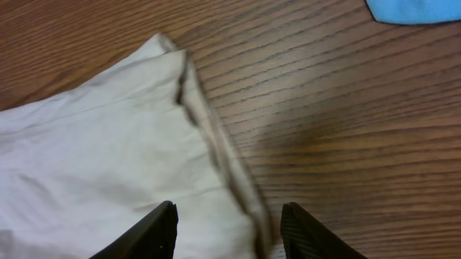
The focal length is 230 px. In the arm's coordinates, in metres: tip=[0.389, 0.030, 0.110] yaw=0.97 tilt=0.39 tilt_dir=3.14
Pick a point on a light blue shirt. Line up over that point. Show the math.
Light blue shirt: at (400, 11)
Spot straight below the gripper: (258, 153)
Offset right in the picture ≈ 0.101 m
Offset up in the picture ≈ 0.112 m
Picture right, in the arm's axes = (cos(yaw), sin(yaw)) = (cos(0.97), sin(0.97)) = (0.565, 0.825)
Picture up, in the arm's axes = (-sin(yaw), cos(yaw)) = (-0.825, 0.565)
Move = offset right × picture right + offset up × picture up = 0.101 × (0.565, 0.825) + 0.112 × (-0.825, 0.565) = (-0.035, 0.147) m
Target = tip + move = (0.389, 0.030) + (-0.035, 0.147) = (0.354, 0.177) m
Distance to move = √((-0.035)² + 0.147²) = 0.151 m
Lined up to begin with (within 0.02 m)? 0.151 ≥ 0.02, so no
